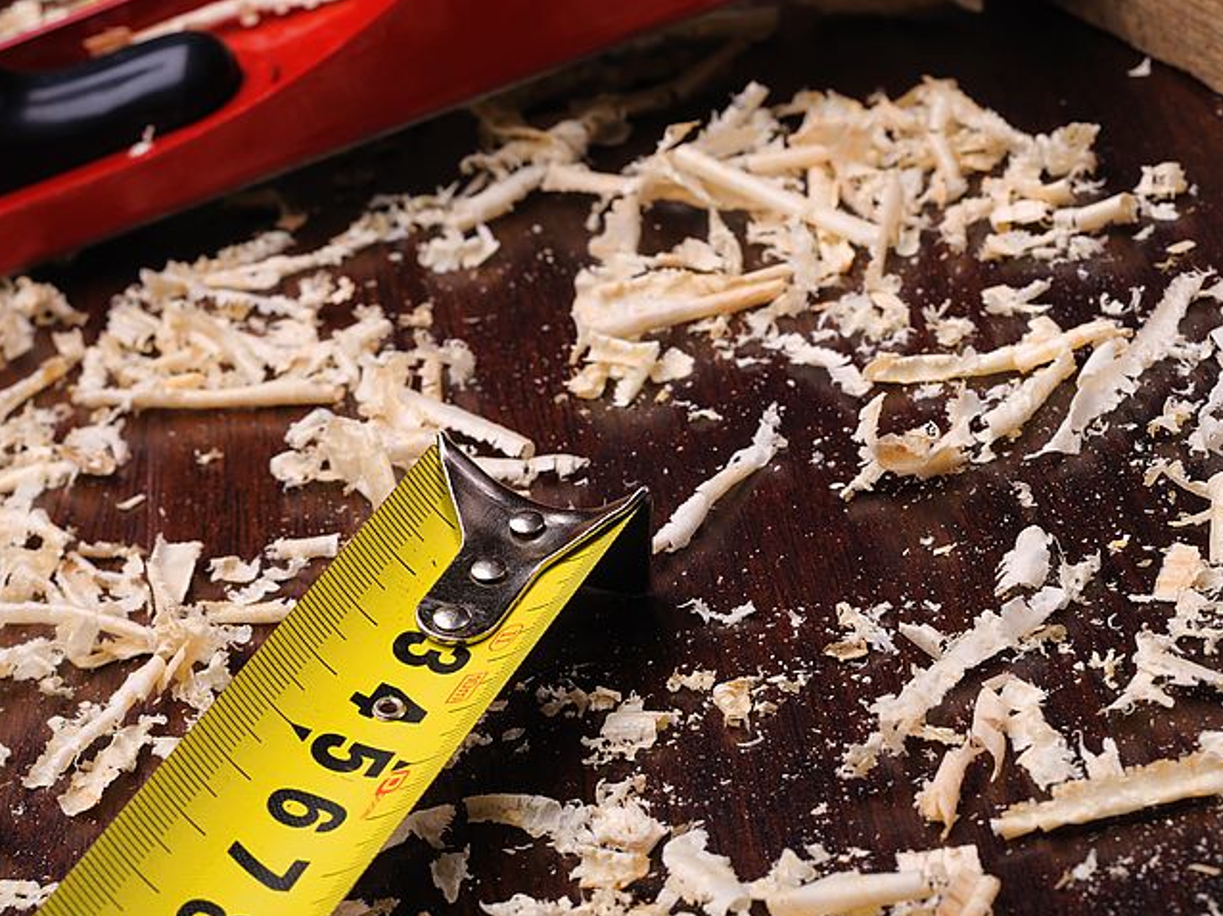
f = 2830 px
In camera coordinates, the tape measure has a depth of twelve inches.
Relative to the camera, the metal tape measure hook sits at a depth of thirteen inches.
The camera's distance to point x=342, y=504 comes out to fourteen inches.
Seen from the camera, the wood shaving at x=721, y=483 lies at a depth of thirteen inches.
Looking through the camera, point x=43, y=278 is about sixteen inches away.
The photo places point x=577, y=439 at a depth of fourteen inches.
